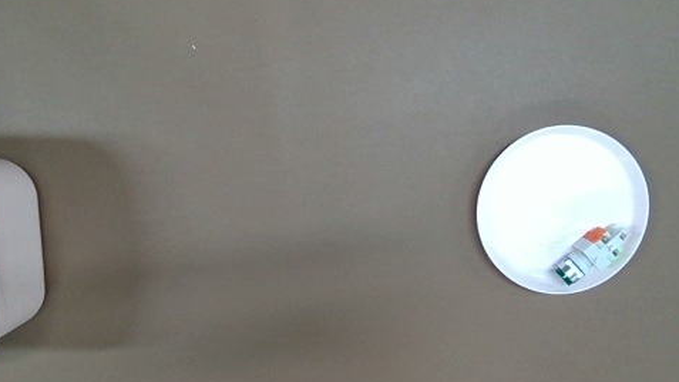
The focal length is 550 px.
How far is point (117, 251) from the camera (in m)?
0.65
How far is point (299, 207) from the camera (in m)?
0.63
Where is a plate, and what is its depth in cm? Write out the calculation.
Position in the image: (565, 180)
Edge pixels: (477, 210), (648, 210)
Span in pixels = 648 - 477 = 171 px
Physical span ≈ 18.4 cm
Distance from the camera = focal length * physical span / span in pixels = 550 * 18.4 / 171 = 59.2 cm
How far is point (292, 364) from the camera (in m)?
0.66
